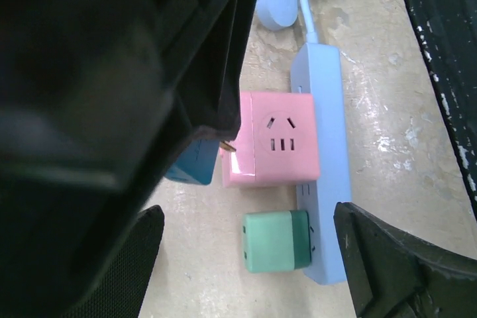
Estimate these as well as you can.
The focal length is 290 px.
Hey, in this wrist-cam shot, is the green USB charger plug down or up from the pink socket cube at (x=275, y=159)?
Down

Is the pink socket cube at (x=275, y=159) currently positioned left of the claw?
No

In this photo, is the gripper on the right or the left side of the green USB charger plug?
Left

